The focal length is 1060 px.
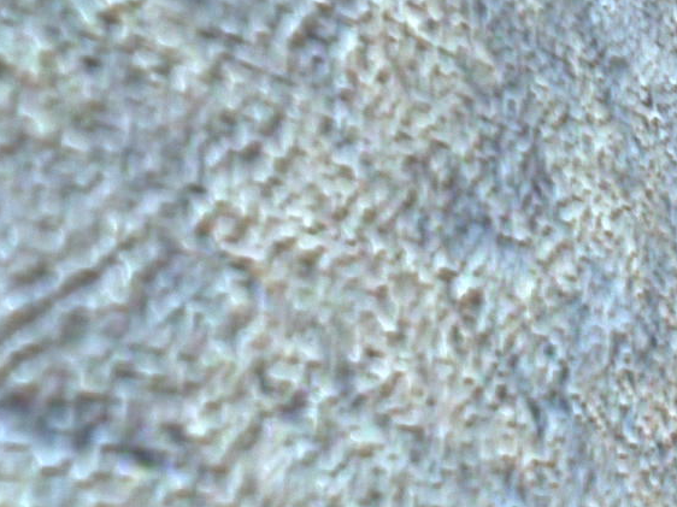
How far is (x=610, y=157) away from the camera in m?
0.43

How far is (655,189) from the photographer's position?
45cm

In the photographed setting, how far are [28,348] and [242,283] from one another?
7 centimetres

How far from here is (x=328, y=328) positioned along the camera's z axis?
1.00 ft

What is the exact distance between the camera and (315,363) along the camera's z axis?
0.30 m

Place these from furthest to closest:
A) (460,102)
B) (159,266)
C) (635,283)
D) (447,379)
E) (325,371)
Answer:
(635,283) → (460,102) → (447,379) → (325,371) → (159,266)

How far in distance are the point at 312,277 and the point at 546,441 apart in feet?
0.36

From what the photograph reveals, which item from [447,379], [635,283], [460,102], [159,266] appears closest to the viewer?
[159,266]

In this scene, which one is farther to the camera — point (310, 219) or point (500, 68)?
point (500, 68)

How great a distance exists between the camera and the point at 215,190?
29 centimetres

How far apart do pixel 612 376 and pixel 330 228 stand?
140mm

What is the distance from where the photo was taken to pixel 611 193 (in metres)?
0.42

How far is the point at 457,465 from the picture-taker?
33 cm

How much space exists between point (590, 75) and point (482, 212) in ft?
0.33

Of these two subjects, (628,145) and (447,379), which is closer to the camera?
(447,379)

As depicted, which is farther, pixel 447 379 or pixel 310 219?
pixel 447 379

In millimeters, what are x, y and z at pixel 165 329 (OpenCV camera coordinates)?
(-44, 19, 268)

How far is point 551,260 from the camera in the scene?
0.39 m

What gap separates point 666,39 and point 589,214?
0.39 feet

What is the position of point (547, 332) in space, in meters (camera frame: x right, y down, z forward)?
(0.07, 0.03, 0.37)

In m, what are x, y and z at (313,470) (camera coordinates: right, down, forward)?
(-0.01, 0.06, 0.29)

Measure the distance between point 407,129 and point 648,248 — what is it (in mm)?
135

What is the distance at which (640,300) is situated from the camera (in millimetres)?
418
